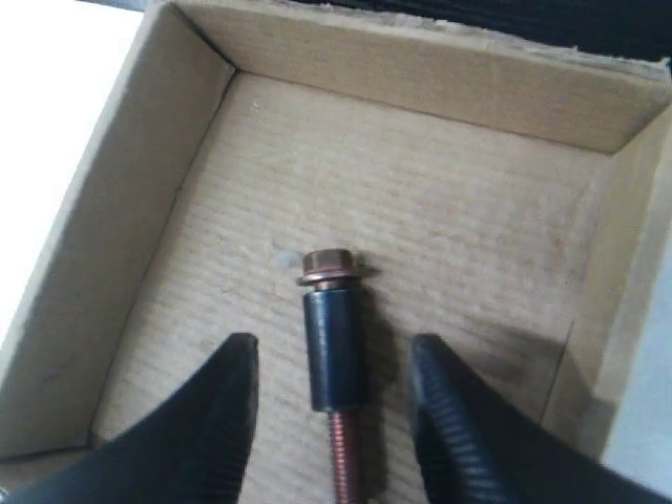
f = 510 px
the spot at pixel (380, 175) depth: 17 centimeters
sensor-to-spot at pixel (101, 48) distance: 23 centimeters
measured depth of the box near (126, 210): 18 centimeters
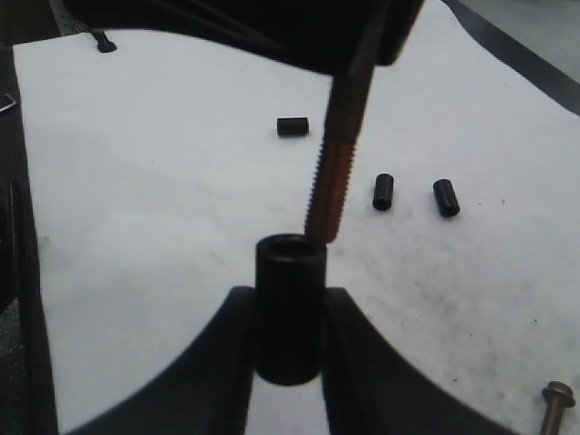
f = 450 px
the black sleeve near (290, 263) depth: 11 centimeters
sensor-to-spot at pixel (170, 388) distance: 7 centimeters
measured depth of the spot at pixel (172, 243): 39 centimeters
